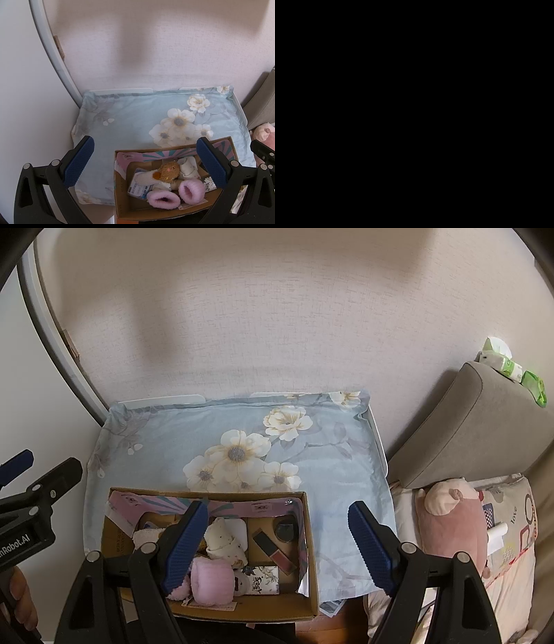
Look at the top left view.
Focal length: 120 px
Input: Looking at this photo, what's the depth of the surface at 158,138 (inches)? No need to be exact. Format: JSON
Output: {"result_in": 17}
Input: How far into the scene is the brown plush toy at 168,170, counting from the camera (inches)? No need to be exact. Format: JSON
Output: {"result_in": 12}
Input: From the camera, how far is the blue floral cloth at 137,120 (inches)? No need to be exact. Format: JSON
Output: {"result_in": 18}
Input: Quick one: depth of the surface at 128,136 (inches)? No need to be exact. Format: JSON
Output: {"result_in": 17}
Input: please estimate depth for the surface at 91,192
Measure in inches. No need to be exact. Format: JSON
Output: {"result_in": 13}
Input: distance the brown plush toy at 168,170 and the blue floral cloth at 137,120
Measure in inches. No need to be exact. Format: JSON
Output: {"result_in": 9}
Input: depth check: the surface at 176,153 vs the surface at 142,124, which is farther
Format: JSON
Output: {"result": "surface at 142,124"}
